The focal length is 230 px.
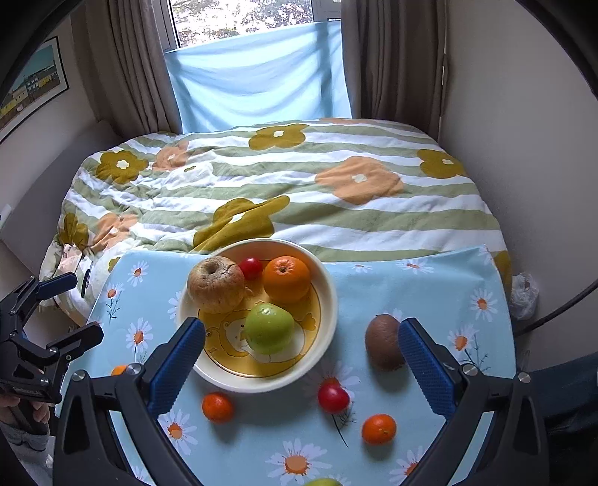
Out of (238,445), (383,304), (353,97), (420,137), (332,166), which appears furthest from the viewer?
(353,97)

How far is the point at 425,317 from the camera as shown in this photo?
257 millimetres

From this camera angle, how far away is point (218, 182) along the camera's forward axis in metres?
0.807

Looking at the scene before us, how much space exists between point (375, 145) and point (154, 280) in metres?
0.910

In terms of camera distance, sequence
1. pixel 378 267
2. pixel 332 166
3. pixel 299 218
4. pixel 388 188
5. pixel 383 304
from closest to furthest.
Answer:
pixel 383 304 < pixel 378 267 < pixel 299 218 < pixel 388 188 < pixel 332 166

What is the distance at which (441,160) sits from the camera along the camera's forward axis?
743 mm

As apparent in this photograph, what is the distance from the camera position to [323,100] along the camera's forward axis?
1.189m

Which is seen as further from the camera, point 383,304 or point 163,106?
point 163,106

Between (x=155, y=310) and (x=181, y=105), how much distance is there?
1517 millimetres

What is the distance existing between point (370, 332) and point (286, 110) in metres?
1.424

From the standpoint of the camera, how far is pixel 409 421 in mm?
184

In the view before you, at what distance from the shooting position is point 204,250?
1.958 feet

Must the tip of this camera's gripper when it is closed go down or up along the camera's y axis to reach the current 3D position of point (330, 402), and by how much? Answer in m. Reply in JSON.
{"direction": "down", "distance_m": 0.110}

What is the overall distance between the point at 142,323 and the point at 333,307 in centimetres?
29.1

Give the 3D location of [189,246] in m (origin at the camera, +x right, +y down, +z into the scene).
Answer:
(-0.331, -0.027, 0.635)

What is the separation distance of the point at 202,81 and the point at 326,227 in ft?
4.301

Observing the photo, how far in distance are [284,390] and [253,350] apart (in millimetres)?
60

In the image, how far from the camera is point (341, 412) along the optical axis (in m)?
0.204

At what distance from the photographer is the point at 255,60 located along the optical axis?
0.974 m

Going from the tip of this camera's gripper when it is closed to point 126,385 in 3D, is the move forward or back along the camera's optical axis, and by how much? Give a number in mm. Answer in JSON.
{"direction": "back", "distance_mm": 76}

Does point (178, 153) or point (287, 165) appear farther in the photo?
point (178, 153)

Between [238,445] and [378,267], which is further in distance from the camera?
[378,267]

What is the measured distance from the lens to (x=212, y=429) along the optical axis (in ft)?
0.646

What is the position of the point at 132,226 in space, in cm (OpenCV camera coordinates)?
(-66.5, -11.4, 73.0)

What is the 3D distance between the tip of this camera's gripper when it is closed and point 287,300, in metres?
0.137

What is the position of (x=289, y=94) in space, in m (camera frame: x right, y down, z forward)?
(-0.064, -0.989, 1.154)

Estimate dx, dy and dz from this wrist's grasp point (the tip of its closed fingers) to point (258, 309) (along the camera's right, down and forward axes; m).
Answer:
(-0.044, 0.019, 0.102)
